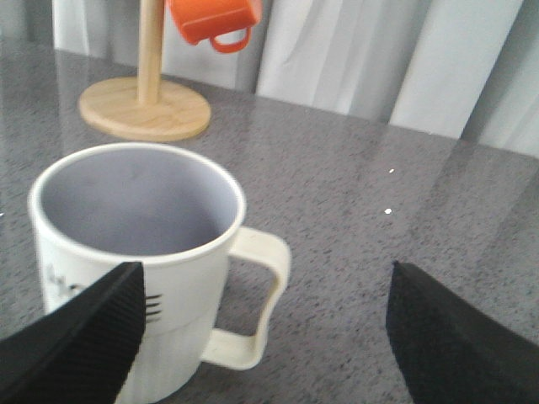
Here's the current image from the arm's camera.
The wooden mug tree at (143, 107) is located 36.1 cm from the end effector's fingertips.
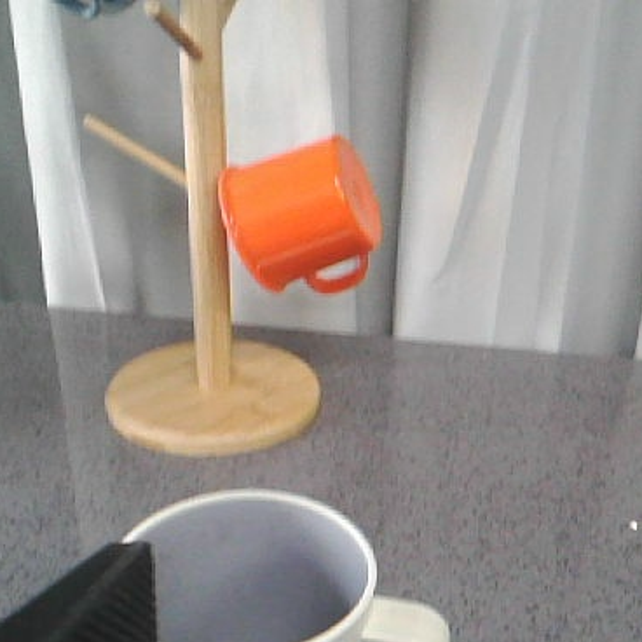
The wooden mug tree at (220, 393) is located 44.2 cm from the end effector's fingertips.
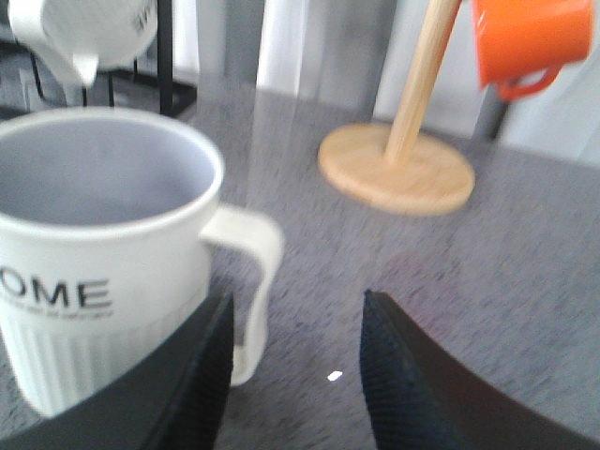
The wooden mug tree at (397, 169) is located 28.3 cm from the end effector's fingertips.
